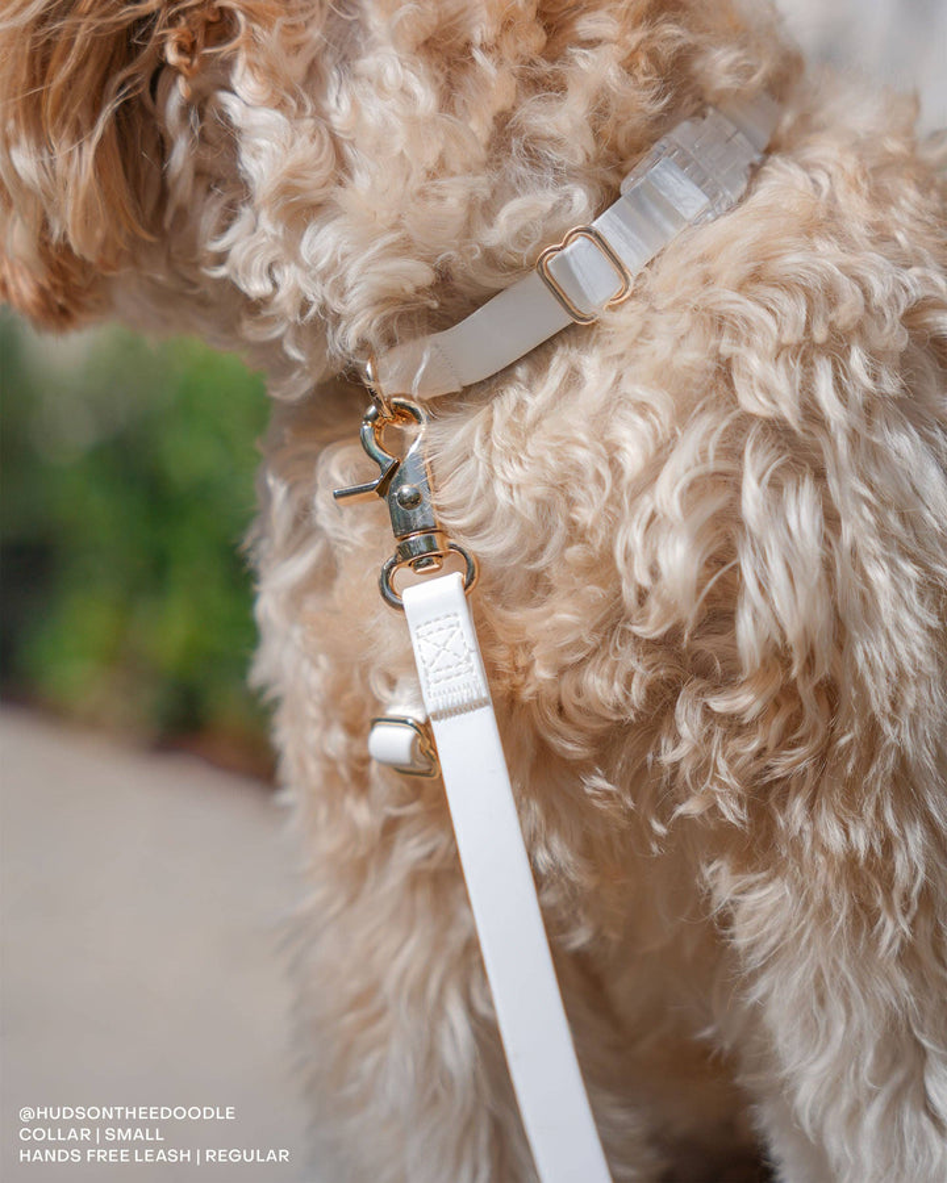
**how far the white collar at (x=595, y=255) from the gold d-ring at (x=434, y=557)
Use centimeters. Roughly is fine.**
11 cm

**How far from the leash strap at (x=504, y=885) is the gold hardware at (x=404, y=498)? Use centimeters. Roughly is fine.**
12 cm

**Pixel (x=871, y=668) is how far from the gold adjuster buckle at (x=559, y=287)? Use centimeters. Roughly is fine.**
15 cm

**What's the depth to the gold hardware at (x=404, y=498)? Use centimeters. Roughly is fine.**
48 cm

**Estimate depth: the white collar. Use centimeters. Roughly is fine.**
48 cm

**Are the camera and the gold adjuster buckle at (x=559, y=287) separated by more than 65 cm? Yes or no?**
no

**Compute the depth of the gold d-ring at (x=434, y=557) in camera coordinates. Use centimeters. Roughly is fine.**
48 cm

